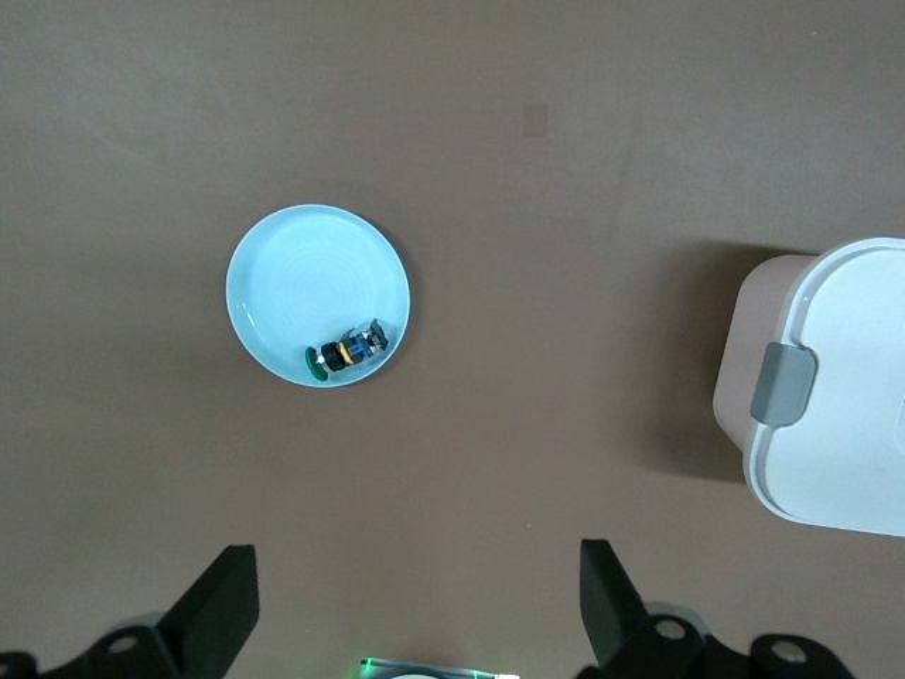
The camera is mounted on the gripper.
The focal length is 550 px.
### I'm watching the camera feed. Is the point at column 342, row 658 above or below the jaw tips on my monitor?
below

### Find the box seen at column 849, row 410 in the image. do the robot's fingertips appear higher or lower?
lower

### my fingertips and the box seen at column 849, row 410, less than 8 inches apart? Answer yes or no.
no

